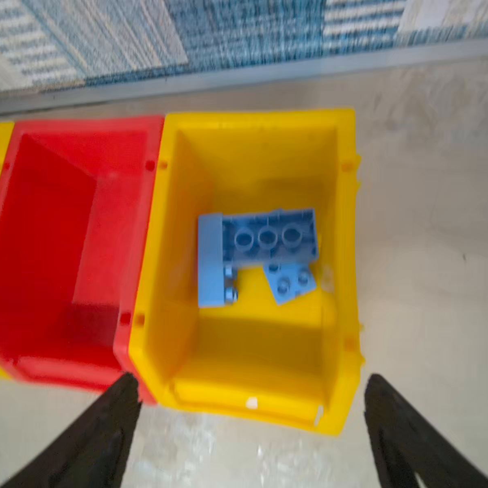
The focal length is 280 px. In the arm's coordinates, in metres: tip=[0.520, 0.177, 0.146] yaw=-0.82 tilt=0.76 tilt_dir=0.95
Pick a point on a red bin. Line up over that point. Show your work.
Red bin: pixel (48, 309)
Where the gripper would land: (278, 356)
Gap right in the picture ≈ -0.184 m
Gap up in the picture ≈ 0.035 m
Picture right, in the arm's axes = (cos(yaw), sin(yaw)) = (cos(-0.82), sin(-0.82)) = (0.682, -0.731)
Picture up, in the arm's axes = (-sin(yaw), cos(yaw)) = (0.731, 0.682)
Move = gap right × picture right + gap up × picture up = -0.184 × (0.682, -0.731) + 0.035 × (0.731, 0.682) = (-0.100, 0.158) m
New position = tip + move = (0.520, 0.177) + (-0.100, 0.158) = (0.420, 0.335) m
Length of the move = √((-0.100)² + 0.158²) = 0.187 m
Lined up before the move (within 0.02 m)? 0.187 ≥ 0.02, so no
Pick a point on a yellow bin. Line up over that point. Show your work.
Yellow bin: pixel (257, 360)
Where the gripper would land: (278, 356)
Gap right in the picture ≈ -0.015 m
Gap up in the picture ≈ -0.002 m
Picture right, in the arm's axes = (cos(yaw), sin(yaw)) = (cos(-0.82), sin(-0.82)) = (0.682, -0.731)
Picture up, in the arm's axes = (-sin(yaw), cos(yaw)) = (0.731, 0.682)
Move = gap right × picture right + gap up × picture up = -0.015 × (0.682, -0.731) + (-0.002) × (0.731, 0.682) = (-0.012, 0.010) m
New position = tip + move = (0.520, 0.177) + (-0.012, 0.010) = (0.508, 0.187) m
Length of the move = √((-0.012)² + 0.010²) = 0.016 m
Lined up before the move (within 0.02 m)? 0.016 < 0.02, so yes
